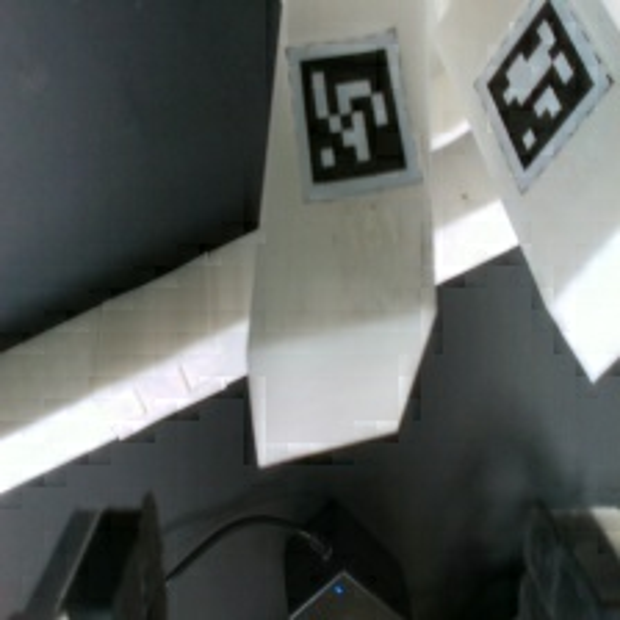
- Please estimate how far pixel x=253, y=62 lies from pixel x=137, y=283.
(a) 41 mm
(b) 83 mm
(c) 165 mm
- b
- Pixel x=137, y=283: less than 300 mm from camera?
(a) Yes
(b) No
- a
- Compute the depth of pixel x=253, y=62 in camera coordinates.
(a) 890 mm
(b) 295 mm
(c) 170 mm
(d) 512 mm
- c
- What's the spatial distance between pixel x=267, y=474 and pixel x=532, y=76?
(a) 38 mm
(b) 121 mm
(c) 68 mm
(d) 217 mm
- d
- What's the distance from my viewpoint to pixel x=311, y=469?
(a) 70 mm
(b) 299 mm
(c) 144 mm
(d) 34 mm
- b
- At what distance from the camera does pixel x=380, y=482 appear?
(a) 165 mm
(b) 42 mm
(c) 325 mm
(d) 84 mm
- c
